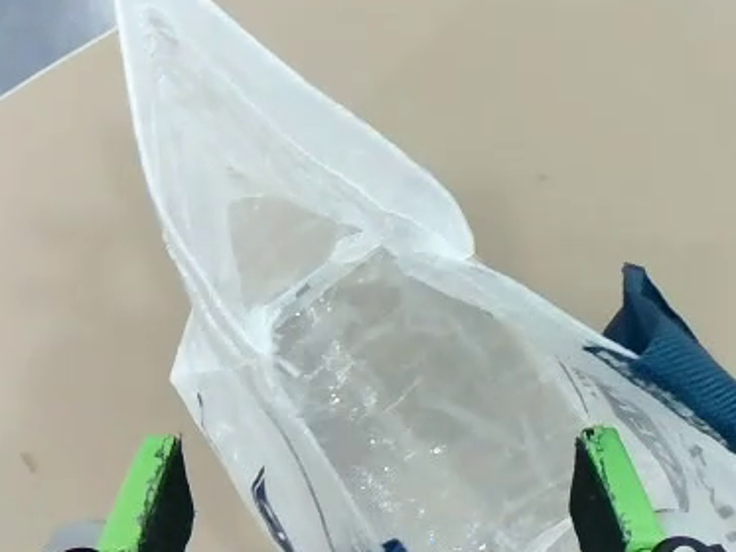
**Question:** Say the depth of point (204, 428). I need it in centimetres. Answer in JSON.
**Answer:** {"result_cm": 38.5}

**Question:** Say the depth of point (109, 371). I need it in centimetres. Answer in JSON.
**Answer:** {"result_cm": 39.1}

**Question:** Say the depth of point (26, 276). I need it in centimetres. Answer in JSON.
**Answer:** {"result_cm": 38.5}

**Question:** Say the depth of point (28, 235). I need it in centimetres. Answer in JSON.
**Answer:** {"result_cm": 38.5}

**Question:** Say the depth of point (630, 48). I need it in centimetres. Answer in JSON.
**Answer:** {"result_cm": 44.8}

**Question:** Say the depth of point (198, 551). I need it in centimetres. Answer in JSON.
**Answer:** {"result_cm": 39.5}

